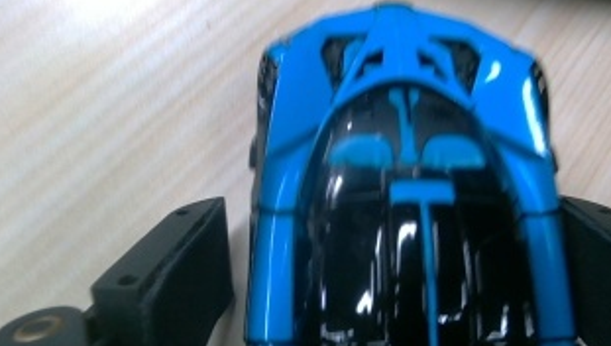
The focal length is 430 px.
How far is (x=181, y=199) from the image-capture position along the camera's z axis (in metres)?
0.115

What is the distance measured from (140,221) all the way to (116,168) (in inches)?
0.67

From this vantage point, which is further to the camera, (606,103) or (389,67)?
(606,103)

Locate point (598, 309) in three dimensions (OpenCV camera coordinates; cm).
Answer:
(5.1, 2.4, 6.8)

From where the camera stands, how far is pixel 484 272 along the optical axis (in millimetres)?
70

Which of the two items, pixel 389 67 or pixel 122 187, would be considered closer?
pixel 389 67

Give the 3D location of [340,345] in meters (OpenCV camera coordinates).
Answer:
(0.006, 0.028, 0.068)

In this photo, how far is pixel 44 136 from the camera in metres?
0.124

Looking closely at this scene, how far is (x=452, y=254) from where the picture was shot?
7.0 cm

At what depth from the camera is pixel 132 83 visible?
0.425 feet

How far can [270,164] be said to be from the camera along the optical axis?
8.3cm

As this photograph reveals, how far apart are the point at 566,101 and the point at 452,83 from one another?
2.35 inches

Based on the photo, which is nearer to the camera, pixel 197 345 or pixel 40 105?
pixel 197 345

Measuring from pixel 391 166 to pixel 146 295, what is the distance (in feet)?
0.151

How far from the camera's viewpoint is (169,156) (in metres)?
0.120

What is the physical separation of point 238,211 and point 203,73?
4.4cm

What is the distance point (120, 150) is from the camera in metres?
0.122
